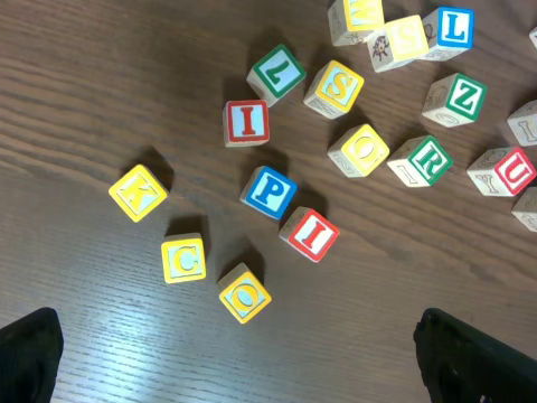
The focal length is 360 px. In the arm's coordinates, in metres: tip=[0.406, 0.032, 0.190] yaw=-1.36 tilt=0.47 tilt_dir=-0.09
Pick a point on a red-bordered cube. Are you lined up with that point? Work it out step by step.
Red-bordered cube: pixel (246, 122)
Where the gripper would land: (199, 247)
Error right in the picture ≈ 0.032 m
Error up in the picture ≈ 0.089 m
Picture right, in the arm's axes = (cos(yaw), sin(yaw)) = (cos(-1.36), sin(-1.36)) = (0.209, -0.978)
Picture up, in the arm's axes = (-sin(yaw), cos(yaw)) = (0.978, 0.209)
Move = error right · picture right + error up · picture up = 0.032 · (0.209, -0.978) + 0.089 · (0.978, 0.209) = (0.094, -0.013) m
Goal = tip + move = (0.406, 0.032) + (0.094, -0.013) = (0.500, 0.019) m
Length of the move = √(0.094² + (-0.013)²) = 0.095 m
Lined up (within 0.02 m)? 0.095 ≥ 0.02, so no
